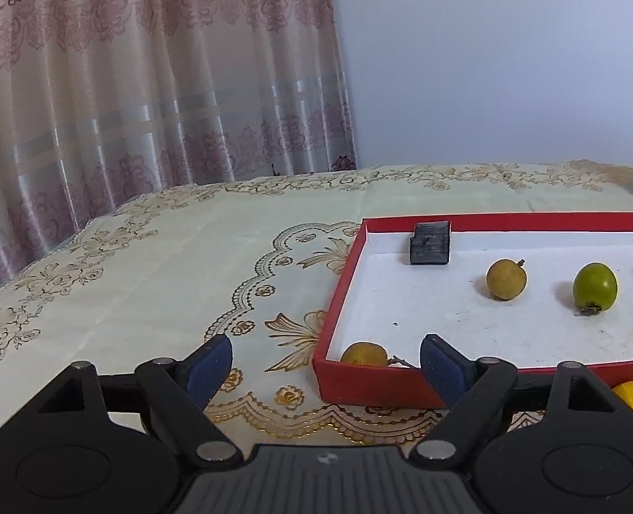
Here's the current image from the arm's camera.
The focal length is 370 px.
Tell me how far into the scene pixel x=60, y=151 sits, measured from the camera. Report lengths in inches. 25
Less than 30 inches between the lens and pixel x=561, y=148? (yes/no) no
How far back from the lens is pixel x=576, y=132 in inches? 35
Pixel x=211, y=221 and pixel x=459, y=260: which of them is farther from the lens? pixel x=211, y=221
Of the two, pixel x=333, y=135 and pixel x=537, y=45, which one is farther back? pixel x=333, y=135
